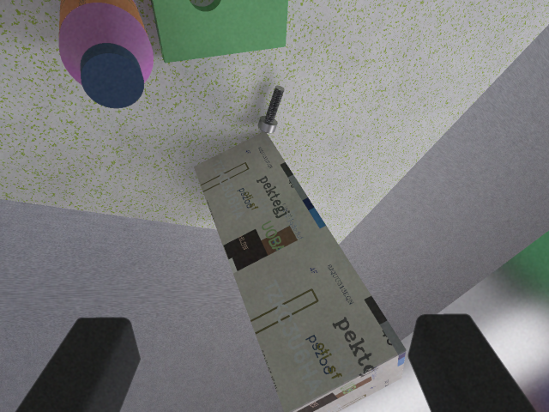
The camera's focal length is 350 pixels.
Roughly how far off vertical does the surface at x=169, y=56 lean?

89 degrees

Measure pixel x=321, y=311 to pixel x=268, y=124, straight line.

8 inches

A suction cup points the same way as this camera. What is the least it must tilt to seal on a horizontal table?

52 degrees

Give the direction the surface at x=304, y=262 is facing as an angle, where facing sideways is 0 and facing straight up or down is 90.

0 degrees

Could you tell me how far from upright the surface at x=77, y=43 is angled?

29 degrees

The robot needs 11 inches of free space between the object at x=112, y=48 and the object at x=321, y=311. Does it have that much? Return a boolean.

false

